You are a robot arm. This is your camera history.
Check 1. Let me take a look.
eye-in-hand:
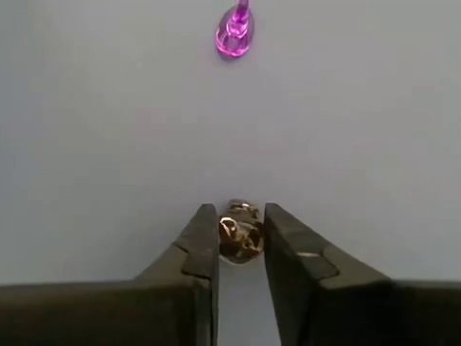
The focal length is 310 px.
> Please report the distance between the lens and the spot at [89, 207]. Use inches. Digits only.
4.3
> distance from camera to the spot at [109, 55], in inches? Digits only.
4.7
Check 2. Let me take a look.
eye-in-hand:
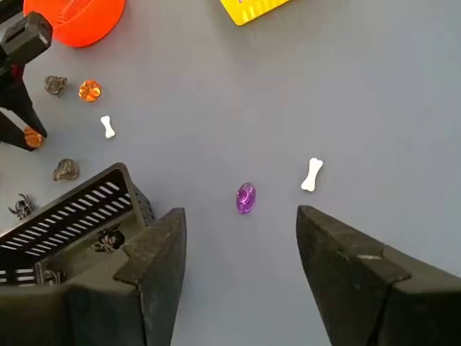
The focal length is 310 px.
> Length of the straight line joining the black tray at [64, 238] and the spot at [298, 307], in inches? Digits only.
8.1
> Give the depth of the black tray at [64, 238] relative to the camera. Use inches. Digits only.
10.6
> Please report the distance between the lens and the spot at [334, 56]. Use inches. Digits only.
10.5
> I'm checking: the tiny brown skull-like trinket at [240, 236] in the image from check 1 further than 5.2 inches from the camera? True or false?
False.
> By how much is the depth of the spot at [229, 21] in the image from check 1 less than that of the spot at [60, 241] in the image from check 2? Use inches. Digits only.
5.6
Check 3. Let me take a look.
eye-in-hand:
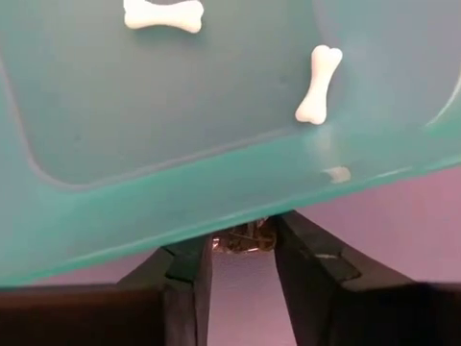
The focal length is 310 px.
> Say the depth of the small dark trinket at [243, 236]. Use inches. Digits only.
3.9
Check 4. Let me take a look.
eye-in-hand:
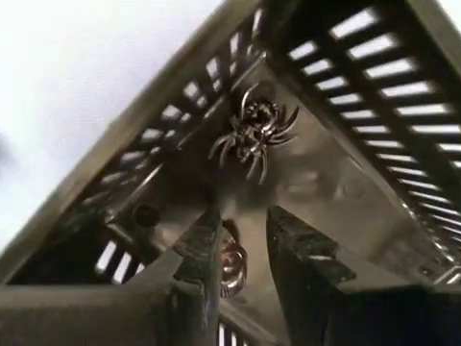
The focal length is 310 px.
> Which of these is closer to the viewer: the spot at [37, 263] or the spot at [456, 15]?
spot at [37, 263]
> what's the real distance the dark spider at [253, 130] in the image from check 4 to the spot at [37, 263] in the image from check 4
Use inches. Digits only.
2.9
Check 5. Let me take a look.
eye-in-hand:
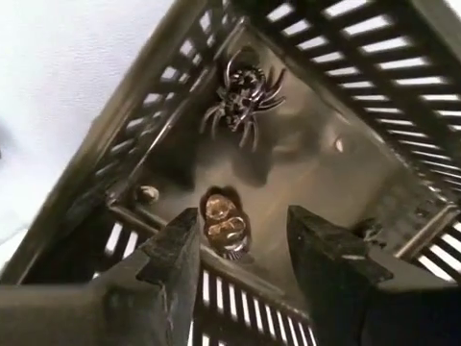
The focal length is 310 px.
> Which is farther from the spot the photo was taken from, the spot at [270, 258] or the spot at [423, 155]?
spot at [270, 258]
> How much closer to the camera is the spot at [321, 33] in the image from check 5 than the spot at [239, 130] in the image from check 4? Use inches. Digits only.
0.8
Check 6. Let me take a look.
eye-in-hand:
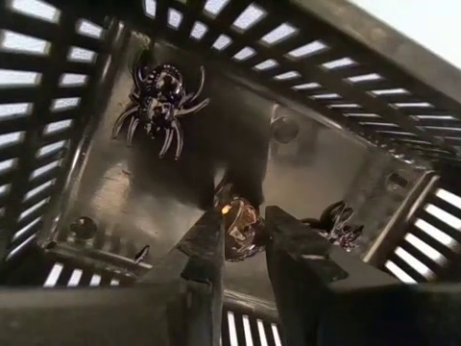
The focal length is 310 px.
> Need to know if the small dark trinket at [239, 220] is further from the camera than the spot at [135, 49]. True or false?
True.
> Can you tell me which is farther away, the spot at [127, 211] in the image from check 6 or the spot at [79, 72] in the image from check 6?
spot at [127, 211] in the image from check 6
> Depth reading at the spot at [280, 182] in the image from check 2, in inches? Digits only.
9.7
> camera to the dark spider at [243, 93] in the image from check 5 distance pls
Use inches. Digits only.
4.3
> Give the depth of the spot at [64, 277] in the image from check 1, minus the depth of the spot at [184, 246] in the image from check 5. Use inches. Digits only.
0.9
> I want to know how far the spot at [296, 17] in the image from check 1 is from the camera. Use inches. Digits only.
5.4
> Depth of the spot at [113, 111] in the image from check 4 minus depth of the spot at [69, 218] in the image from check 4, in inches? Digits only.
1.5
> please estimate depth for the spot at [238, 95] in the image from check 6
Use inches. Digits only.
4.0
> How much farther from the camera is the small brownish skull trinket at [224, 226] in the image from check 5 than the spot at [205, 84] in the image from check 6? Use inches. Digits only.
1.1
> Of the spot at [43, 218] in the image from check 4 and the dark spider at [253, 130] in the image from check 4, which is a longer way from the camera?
dark spider at [253, 130] in the image from check 4
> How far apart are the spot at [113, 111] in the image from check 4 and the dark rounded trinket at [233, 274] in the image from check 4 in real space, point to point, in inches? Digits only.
2.9
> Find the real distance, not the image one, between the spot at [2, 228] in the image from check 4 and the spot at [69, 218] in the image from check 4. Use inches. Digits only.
2.6
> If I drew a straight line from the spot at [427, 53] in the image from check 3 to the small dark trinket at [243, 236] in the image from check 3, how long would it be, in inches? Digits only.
3.6
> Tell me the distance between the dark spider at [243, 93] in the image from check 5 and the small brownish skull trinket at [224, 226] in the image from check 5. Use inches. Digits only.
2.1
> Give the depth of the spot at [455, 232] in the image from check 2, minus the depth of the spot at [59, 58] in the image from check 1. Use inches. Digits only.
3.5
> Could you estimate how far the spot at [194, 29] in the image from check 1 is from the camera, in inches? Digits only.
5.0
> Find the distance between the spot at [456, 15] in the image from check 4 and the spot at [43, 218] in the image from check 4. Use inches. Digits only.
5.7
